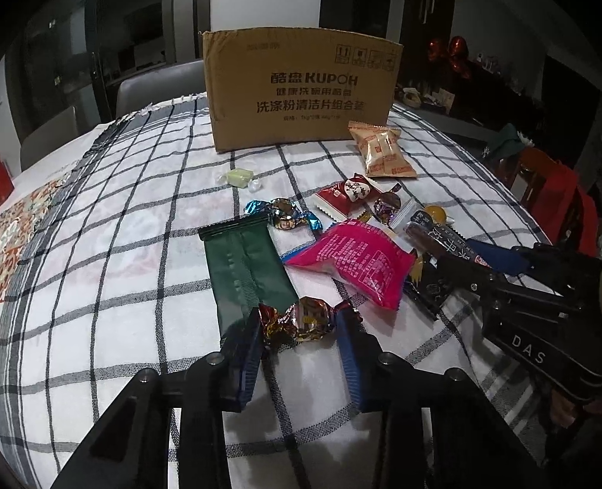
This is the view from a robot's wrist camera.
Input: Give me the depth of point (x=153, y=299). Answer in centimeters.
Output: It's roughly 13.4 cm from the lens.
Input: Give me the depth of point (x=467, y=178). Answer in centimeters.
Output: It's roughly 26.6 cm from the lens.
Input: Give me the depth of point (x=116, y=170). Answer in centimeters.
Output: It's roughly 24.7 cm from the lens.
